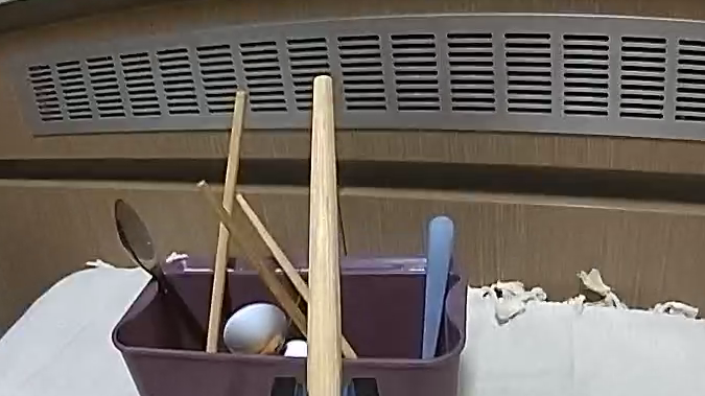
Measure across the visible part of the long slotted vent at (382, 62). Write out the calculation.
True size ≈ 7.8 cm
Edge pixels: (382, 128), (383, 17)
Size in the image = √((383 - 382)² + (128 - 17)²) = 111 px
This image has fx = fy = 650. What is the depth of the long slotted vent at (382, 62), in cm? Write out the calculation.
Depth = focal length · true size / size in the image = 650 · 7.8 / 111 = 45.7 cm
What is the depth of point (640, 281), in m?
0.43
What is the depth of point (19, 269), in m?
0.69
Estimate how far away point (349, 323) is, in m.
0.38
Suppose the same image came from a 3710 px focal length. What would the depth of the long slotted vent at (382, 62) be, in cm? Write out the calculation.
Depth = focal length · true size / size in the image = 3710 · 7.8 / 111 = 260.7 cm
